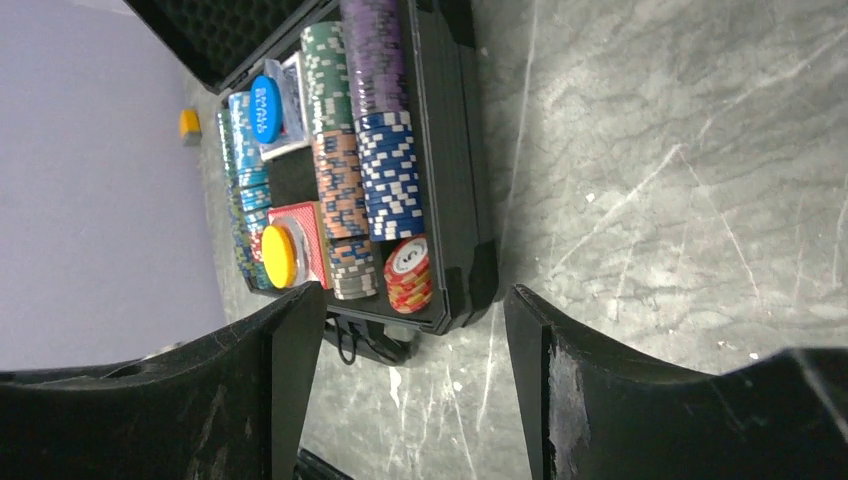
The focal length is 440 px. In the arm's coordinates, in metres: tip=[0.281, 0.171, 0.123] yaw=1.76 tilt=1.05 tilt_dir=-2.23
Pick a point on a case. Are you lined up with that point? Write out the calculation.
Case: at (455, 150)
Going straight down, the gripper lands at: (588, 250)
Error right in the image ≈ -0.062 m
Error up in the image ≈ 0.052 m
Image right, in the arm's axes = (cos(yaw), sin(yaw)) = (cos(1.76), sin(1.76)) = (-0.188, 0.982)
Image up, in the arm's axes = (-sin(yaw), cos(yaw)) = (-0.982, -0.188)
Move = error right × image right + error up × image up = -0.062 × (-0.188, 0.982) + 0.052 × (-0.982, -0.188) = (-0.039, -0.071) m
Target = tip + move = (0.281, 0.171) + (-0.039, -0.071) = (0.242, 0.100) m
Distance to move = √((-0.039)² + (-0.071)²) = 0.081 m
Lined up (within 0.02 m)? 0.081 ≥ 0.02, so no
